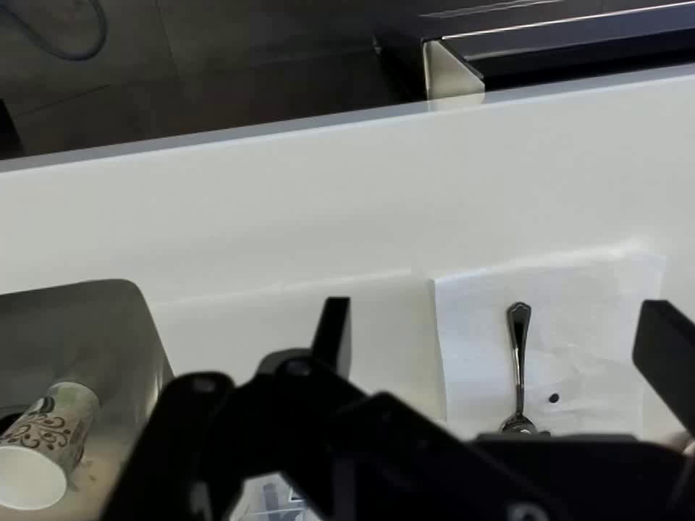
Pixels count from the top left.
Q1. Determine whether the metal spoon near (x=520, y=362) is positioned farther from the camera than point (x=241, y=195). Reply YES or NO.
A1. YES.

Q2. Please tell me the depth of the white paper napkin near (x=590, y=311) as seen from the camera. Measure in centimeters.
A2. Approximately 42.2 cm.

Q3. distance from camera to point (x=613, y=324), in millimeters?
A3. Maybe 428 mm.

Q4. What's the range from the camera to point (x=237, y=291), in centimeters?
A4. The depth is 41.1 cm.

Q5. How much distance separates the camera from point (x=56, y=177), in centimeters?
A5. 37.2 cm.

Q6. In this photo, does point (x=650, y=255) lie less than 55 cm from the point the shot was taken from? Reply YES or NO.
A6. YES.

